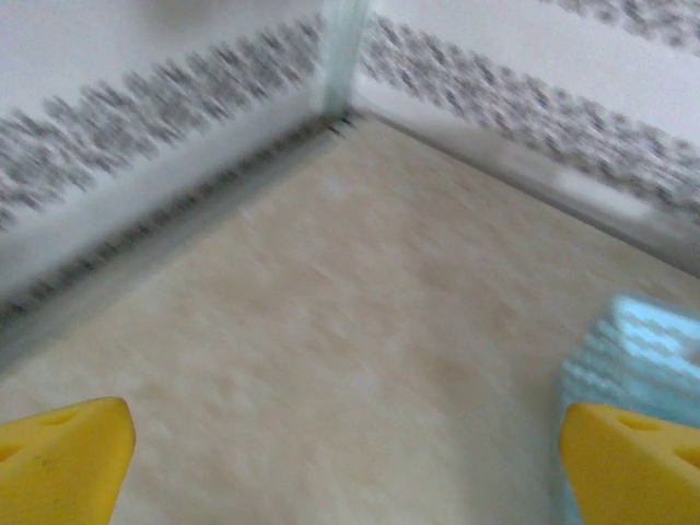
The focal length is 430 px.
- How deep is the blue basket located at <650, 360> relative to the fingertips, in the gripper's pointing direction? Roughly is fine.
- 18 cm.
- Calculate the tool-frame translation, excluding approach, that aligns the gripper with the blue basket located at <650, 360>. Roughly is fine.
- Right: 22 cm / down: 13 cm.
